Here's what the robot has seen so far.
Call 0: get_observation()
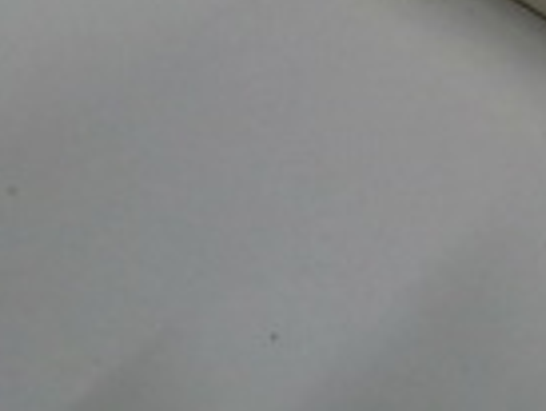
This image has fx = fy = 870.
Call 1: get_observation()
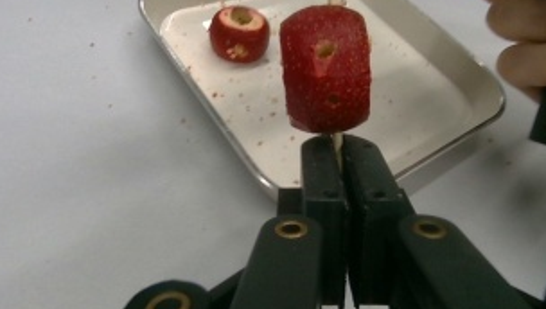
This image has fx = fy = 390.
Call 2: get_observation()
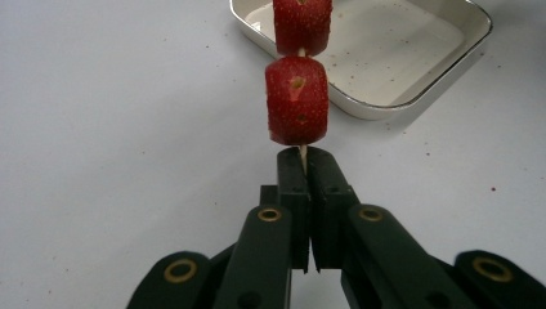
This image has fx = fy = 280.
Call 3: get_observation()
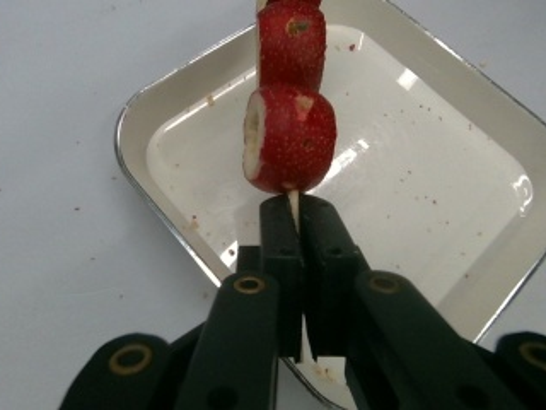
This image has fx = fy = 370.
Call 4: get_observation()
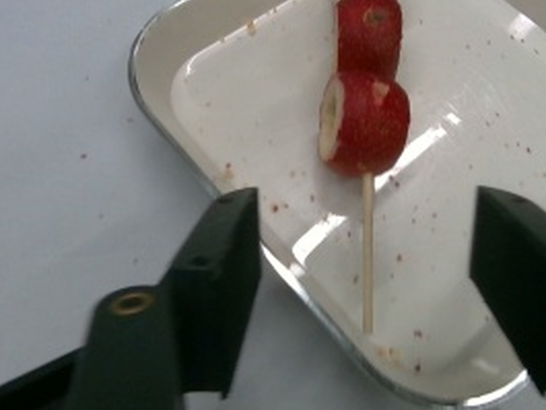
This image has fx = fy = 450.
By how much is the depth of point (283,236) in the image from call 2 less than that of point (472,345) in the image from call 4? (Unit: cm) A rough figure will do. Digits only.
6
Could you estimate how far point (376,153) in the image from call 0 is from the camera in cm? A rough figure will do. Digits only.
16
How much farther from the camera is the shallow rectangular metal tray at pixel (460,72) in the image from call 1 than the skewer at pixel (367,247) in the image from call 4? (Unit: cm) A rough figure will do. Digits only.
9
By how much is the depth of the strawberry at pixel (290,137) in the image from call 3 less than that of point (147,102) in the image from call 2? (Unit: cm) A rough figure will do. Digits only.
8
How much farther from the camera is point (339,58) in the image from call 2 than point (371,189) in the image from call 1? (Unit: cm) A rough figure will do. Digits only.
12
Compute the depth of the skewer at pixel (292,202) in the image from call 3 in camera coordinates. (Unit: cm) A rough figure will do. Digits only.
10
